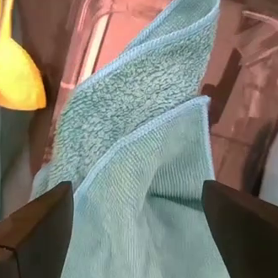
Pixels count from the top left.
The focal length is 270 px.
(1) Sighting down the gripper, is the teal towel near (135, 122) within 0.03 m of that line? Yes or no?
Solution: Yes
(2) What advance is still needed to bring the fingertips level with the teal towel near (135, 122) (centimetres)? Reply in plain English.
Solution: Depth-wise, along the approach, the teal towel near (135, 122) lies in front of the fingers by 6.5 cm.
